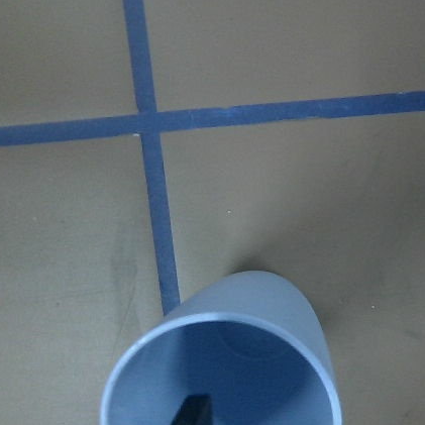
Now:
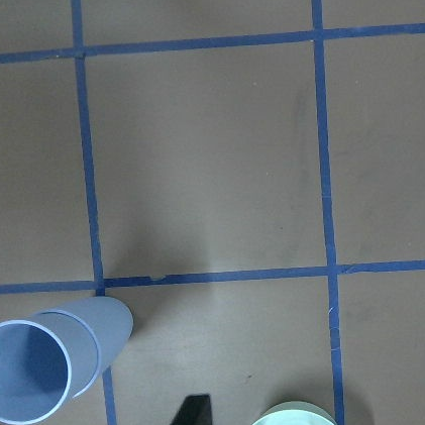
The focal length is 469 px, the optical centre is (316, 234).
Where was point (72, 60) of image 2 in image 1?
out of view
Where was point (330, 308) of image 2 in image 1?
out of view
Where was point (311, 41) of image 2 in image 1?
[134, 137]
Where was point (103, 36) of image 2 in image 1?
out of view
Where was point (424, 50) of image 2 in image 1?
[356, 152]
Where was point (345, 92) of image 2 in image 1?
[207, 231]
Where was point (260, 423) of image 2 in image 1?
out of view
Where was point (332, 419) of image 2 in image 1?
out of view
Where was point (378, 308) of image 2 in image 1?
out of view
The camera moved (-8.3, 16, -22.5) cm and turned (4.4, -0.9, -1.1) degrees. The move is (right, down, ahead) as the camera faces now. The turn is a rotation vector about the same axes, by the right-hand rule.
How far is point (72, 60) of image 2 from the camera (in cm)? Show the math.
In image 1: out of view, so can't triangulate
Depth ≈ 47.1 cm
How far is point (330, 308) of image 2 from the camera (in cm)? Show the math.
In image 1: out of view, so can't triangulate
Depth ≈ 49.3 cm
